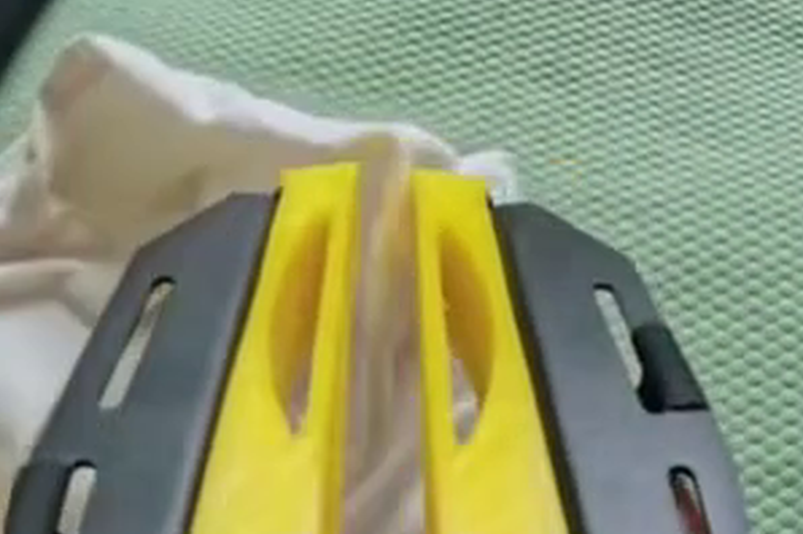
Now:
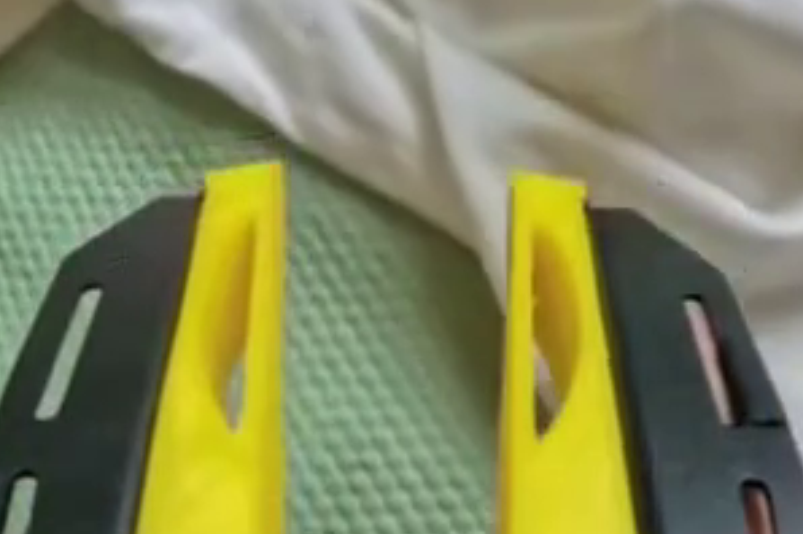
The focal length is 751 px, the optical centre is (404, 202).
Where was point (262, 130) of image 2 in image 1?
hidden
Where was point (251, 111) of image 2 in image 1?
hidden
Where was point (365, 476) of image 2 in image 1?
out of view
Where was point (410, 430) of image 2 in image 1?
out of view
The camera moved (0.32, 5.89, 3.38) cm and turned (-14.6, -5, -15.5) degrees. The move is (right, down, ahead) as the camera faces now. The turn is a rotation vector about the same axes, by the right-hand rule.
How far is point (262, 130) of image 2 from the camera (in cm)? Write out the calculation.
In image 1: hidden, so can't triangulate
Estimated depth ≈ 27.5 cm
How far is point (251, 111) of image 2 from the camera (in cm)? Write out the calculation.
In image 1: hidden, so can't triangulate
Estimated depth ≈ 27.7 cm
